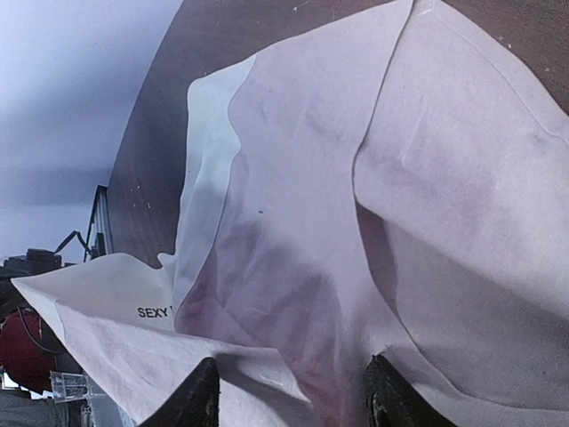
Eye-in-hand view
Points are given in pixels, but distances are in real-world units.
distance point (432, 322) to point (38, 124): 0.618 m
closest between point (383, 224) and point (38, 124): Point (383, 224)
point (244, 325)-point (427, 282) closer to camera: Point (427, 282)
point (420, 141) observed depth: 0.095 m
